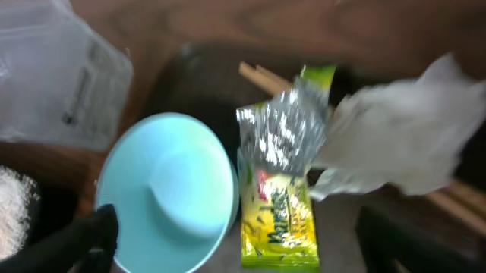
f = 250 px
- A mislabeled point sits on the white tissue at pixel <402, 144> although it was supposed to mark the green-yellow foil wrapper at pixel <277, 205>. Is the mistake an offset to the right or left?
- right
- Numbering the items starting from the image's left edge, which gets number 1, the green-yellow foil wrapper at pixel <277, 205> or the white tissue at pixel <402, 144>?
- the green-yellow foil wrapper
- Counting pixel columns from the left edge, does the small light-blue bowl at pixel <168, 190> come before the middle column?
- yes
